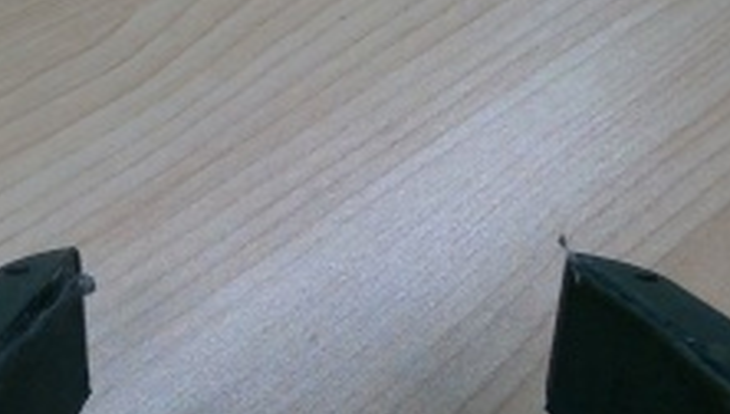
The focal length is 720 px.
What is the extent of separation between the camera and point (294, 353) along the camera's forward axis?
12.0 cm

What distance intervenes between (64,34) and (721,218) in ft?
0.474

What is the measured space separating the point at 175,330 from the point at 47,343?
0.045m

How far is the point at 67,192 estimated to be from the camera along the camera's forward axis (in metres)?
0.138

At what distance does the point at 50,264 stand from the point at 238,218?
52 millimetres

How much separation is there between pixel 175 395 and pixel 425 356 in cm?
4.2

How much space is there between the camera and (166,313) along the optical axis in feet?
0.405

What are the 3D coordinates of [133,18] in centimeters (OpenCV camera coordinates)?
(-5.6, -4.6, 16.9)

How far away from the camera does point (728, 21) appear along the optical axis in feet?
0.554

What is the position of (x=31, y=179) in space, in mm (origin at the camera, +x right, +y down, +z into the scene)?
(-69, -6, 140)

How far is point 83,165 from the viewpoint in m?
0.143

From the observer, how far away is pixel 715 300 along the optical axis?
129 millimetres

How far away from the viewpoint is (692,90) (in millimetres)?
157

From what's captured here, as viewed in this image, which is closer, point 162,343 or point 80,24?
point 162,343

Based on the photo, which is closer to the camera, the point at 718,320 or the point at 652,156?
the point at 718,320

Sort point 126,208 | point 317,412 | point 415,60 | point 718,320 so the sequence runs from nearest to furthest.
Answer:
point 718,320, point 317,412, point 126,208, point 415,60

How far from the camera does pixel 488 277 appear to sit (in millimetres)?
130

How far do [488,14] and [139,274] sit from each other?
98 mm

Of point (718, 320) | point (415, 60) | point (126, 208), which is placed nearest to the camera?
point (718, 320)

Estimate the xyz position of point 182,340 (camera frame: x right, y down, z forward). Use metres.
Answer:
(-0.032, 0.023, 0.120)

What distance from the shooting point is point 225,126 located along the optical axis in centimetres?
15.0

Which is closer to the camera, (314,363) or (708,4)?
(314,363)

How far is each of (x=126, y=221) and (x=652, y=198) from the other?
0.324ft
